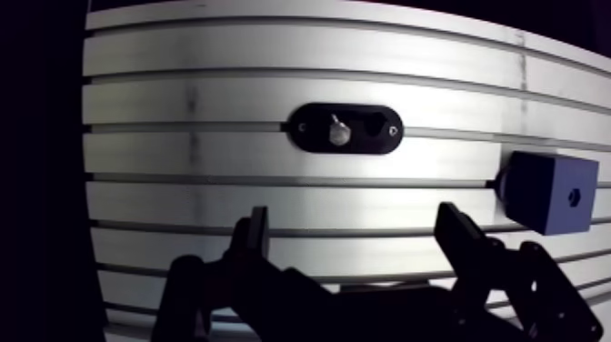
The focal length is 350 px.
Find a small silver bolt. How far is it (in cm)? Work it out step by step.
Pixel: (338, 133)
Edges: (337, 146), (342, 122)
Size in the image = sqrt((342 - 337)^2 + (146 - 122)^2) = 25 px
True size ≈ 1.9 cm
Depth = focal length * true size / size in the image = 350 * 1.9 / 25 = 26.6 cm
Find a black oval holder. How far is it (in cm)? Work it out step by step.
Pixel: (364, 145)
Edges: (281, 126), (404, 130)
Size in the image = sqrt((404 - 281)^2 + (130 - 126)^2) = 123 px
True size ≈ 11.4 cm
Depth = focal length * true size / size in the image = 350 * 11.4 / 123 = 32.4 cm
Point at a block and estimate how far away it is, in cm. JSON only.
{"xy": [550, 193], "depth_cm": 26.0}
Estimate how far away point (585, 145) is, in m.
0.33
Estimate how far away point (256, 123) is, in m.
0.32
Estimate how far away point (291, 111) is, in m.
0.31
